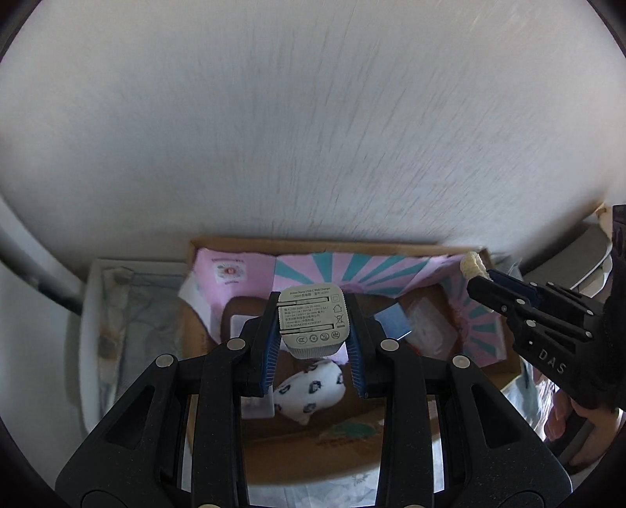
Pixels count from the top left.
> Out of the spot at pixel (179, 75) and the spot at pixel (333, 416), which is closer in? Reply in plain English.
The spot at pixel (179, 75), by the look of it.
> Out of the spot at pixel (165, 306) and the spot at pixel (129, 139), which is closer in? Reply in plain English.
The spot at pixel (129, 139), by the look of it.
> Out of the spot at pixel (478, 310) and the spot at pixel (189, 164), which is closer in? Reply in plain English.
The spot at pixel (189, 164), by the look of it.
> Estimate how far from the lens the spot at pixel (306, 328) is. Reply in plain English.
I'd estimate 4.0 in.
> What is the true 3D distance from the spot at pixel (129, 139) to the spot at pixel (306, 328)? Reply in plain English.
They're about 5.4 in apart.
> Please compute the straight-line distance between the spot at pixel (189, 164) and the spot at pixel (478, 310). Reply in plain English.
Looks like 13.4 in.
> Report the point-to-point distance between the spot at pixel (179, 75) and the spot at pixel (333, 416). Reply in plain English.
That's roughly 11.6 in.
